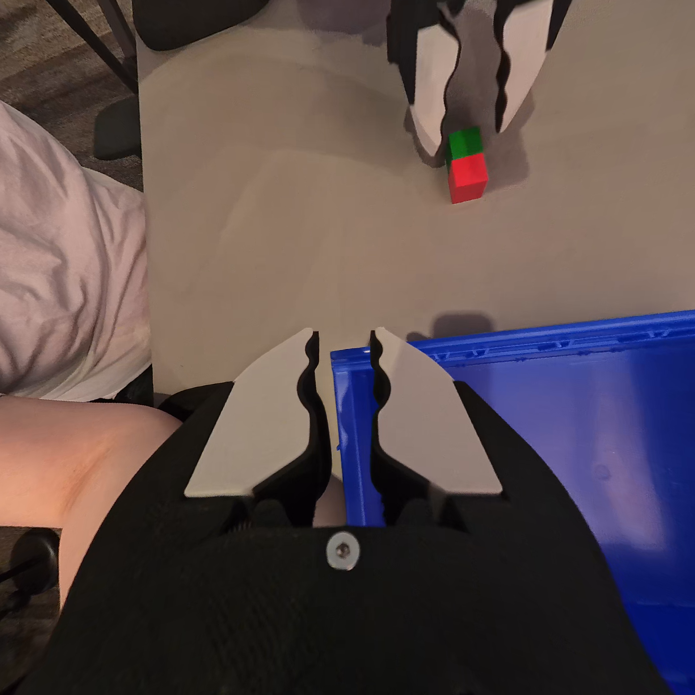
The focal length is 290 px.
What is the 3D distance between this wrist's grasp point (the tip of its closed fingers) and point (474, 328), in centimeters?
15.8

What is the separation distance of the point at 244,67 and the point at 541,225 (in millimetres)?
363

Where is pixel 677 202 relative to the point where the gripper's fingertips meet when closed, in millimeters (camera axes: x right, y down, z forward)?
(263, -109, 86)

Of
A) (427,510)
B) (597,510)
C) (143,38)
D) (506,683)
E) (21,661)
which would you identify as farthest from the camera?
(21,661)

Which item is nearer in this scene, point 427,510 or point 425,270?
point 427,510

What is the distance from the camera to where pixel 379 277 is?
0.911 feet

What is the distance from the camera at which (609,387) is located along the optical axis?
229 millimetres

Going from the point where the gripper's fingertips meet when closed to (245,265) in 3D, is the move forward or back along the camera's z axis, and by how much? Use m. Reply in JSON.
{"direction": "forward", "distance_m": 0.163}

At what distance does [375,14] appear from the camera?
0.991ft

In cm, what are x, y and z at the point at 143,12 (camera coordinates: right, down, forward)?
(-24.1, -39.6, 34.5)

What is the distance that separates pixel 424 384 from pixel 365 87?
1.128 ft

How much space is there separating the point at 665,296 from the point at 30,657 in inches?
83.94

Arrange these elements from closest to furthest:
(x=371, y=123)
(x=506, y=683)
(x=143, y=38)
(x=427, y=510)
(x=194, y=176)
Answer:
(x=506, y=683) < (x=427, y=510) < (x=371, y=123) < (x=194, y=176) < (x=143, y=38)

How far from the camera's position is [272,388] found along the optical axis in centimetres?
9.3

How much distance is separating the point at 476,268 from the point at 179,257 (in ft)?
1.025

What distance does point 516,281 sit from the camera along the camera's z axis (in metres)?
0.252

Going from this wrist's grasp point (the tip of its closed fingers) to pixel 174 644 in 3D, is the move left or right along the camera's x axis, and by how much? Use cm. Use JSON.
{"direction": "left", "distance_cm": 2.3}

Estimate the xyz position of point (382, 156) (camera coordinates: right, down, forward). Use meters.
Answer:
(0.034, -0.188, 0.287)

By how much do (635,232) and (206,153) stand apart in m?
0.424

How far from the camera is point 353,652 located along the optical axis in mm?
40

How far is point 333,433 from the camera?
27.4cm

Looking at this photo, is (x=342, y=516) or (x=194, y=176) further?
(x=194, y=176)

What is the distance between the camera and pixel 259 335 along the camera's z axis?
0.299m

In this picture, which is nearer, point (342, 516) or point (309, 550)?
point (309, 550)

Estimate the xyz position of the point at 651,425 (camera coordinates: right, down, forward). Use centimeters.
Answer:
(23.0, 5.9, 22.1)

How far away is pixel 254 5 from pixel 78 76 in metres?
1.835

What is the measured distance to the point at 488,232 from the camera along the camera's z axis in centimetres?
26.0
